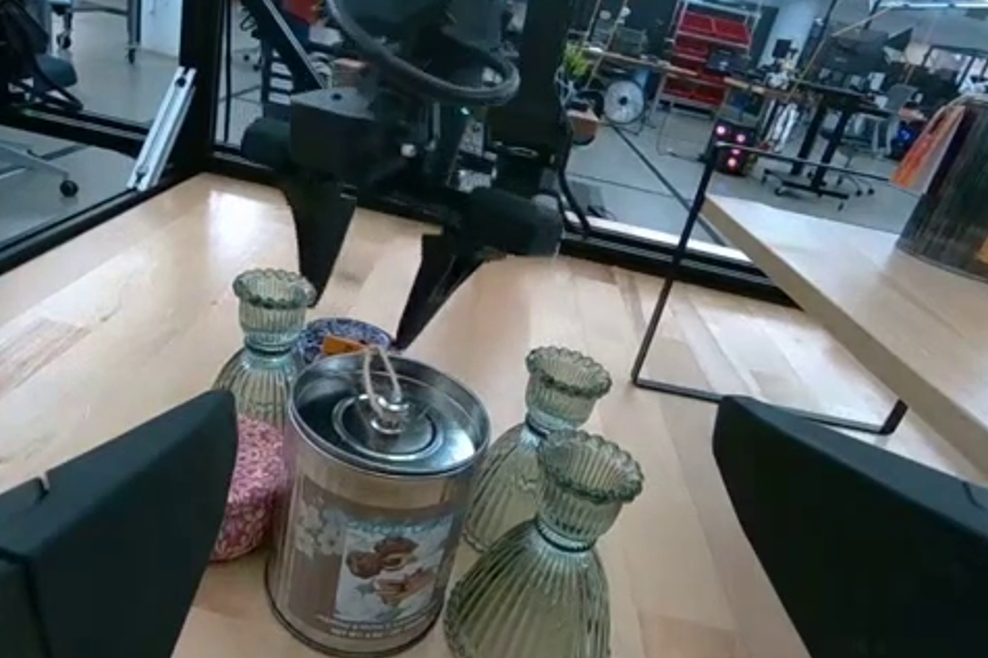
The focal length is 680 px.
Input: Is the silvery can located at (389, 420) beyond where the jaws end up after a 20 cm advance along their pointing direction?
Output: No.
Input: is the gripper right of the silvery can
Output: Yes.
